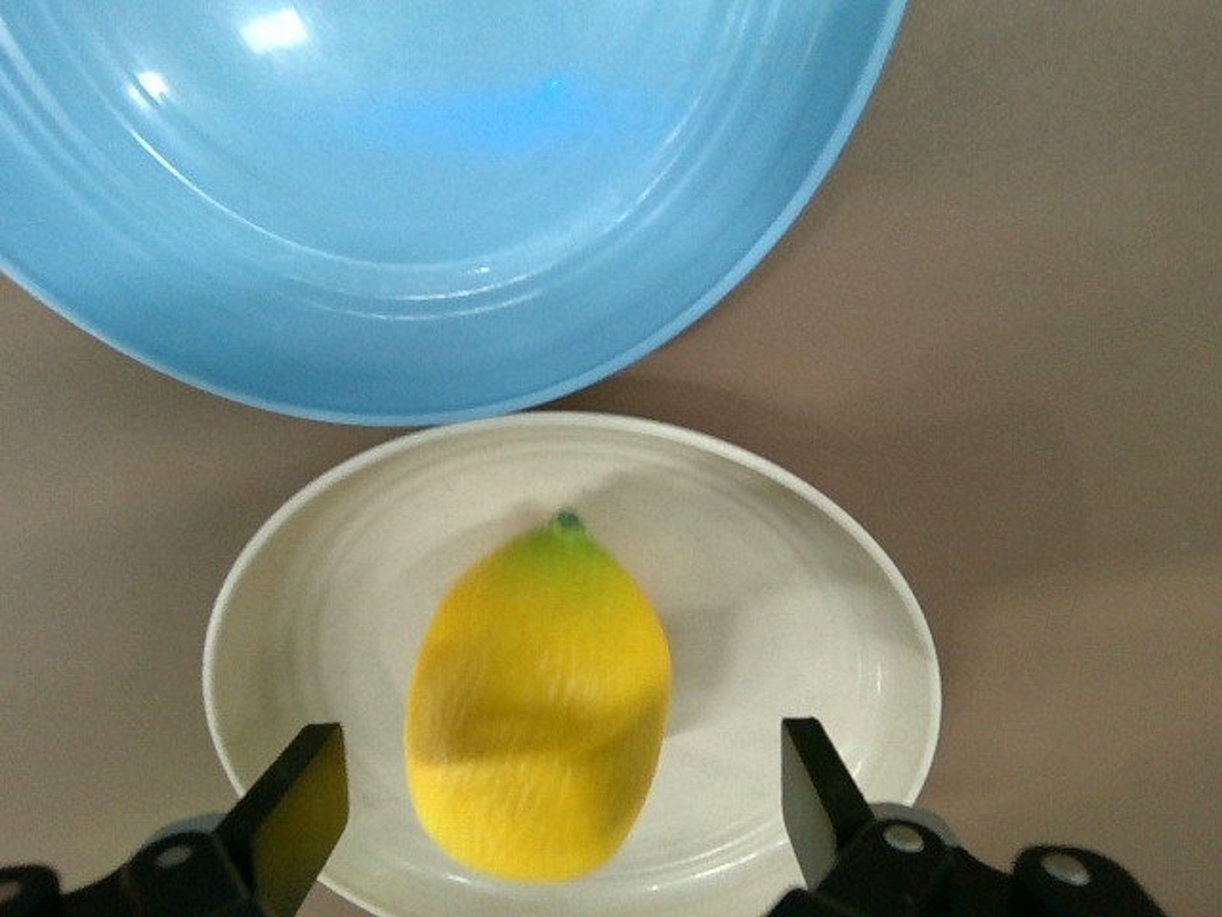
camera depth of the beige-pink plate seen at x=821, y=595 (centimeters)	18.9
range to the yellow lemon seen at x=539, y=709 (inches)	6.4
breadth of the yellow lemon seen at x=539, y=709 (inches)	2.5
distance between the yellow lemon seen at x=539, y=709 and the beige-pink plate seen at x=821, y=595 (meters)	0.077
